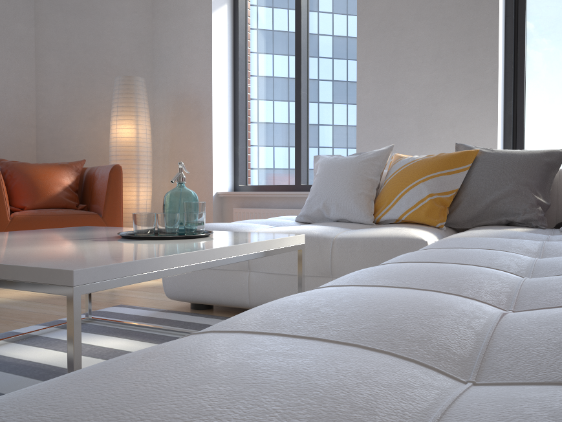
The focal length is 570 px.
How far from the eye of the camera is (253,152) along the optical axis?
527cm

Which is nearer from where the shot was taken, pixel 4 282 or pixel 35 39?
pixel 4 282

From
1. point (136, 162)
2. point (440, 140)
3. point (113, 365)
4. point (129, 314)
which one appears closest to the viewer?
point (113, 365)

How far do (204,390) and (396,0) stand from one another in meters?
4.14

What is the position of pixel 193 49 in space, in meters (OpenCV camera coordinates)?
(-0.77, -1.40, 4.98)

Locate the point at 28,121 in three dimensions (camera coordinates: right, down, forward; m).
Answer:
(-2.14, -0.76, 4.84)

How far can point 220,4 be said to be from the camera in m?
4.99

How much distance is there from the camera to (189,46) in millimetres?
5000

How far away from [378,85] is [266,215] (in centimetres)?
138

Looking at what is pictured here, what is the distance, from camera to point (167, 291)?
2.88 metres

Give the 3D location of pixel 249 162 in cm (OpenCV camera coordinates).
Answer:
(-29, -45, 530)

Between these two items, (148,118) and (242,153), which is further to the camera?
(242,153)

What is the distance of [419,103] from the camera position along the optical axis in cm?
410

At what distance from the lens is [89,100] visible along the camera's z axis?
16.5 feet

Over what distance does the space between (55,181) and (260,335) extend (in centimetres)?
376

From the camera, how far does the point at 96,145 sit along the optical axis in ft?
16.6

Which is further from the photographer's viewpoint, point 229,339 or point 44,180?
point 44,180

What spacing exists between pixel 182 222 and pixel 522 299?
1264 mm

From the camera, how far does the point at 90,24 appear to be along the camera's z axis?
16.5ft

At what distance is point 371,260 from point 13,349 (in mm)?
1428

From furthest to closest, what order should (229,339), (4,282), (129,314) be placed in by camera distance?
1. (129,314)
2. (4,282)
3. (229,339)

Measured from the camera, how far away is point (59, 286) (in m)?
1.15

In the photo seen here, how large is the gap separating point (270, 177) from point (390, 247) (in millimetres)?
2939
